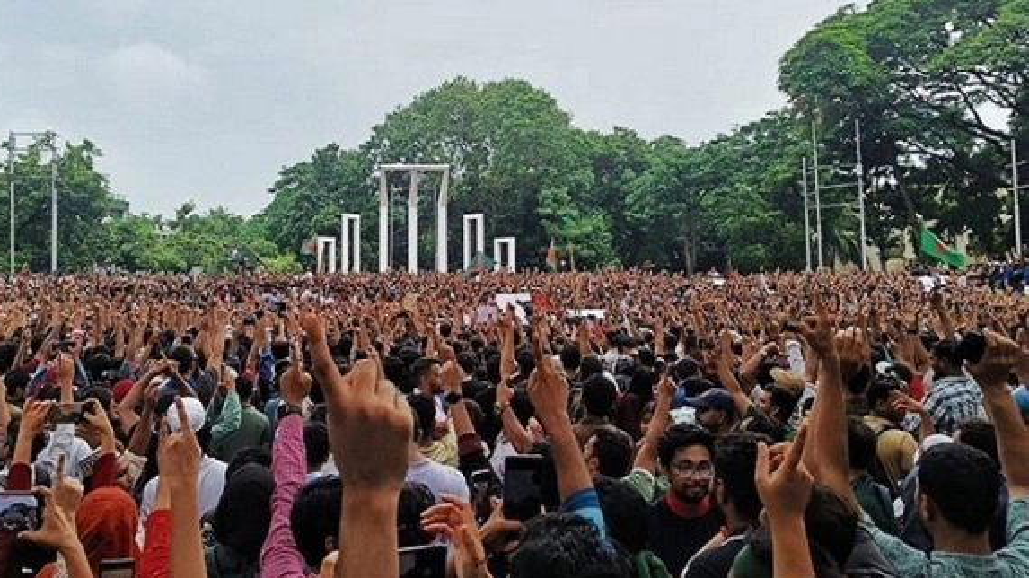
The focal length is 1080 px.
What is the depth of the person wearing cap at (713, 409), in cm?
541.4
